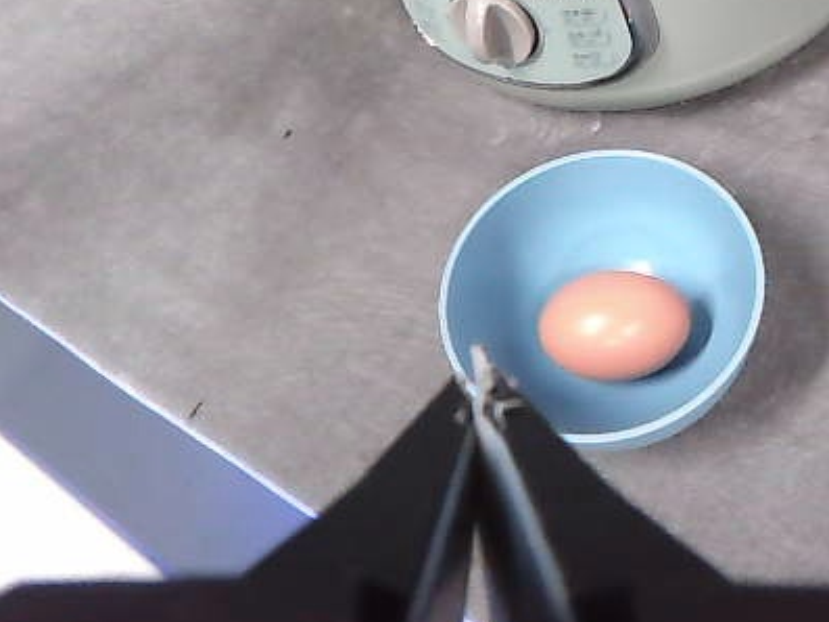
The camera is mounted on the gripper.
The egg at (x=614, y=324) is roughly 1.6 in across.
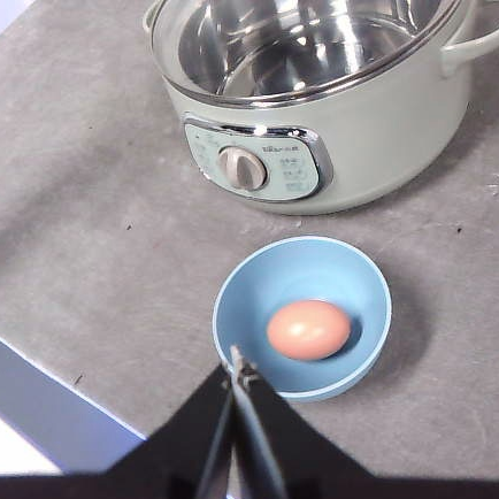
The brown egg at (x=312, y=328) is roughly 1.6 in across.
